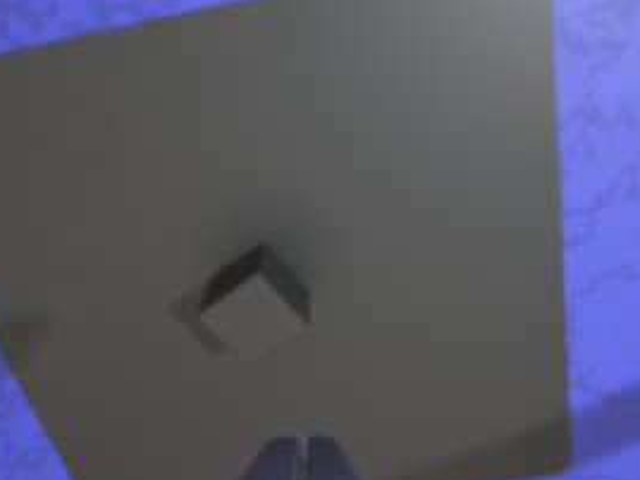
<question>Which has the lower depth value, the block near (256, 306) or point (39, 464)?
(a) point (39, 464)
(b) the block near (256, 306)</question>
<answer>(b)</answer>
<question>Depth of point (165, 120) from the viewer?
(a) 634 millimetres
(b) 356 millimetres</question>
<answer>(b)</answer>
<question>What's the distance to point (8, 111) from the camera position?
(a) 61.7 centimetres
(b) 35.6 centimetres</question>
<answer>(b)</answer>
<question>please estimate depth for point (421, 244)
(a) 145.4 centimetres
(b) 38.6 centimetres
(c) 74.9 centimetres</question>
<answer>(b)</answer>
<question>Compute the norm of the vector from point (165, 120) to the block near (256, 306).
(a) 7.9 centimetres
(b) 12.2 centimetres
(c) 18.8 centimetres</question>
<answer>(b)</answer>
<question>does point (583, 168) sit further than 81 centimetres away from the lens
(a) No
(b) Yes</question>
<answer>(a)</answer>
